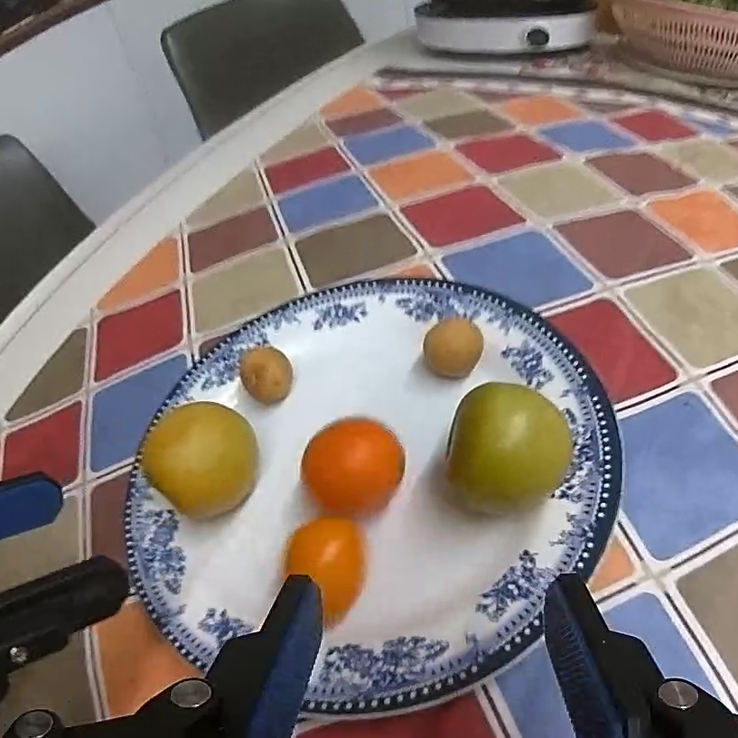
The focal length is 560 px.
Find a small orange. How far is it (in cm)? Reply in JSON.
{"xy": [351, 465], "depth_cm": 20.2}
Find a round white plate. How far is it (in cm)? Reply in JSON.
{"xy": [452, 600], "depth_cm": 19.6}
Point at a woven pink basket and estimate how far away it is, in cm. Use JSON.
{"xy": [687, 38], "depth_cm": 44.3}
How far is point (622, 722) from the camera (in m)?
0.069
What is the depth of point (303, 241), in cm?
36.1
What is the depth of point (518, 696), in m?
0.178
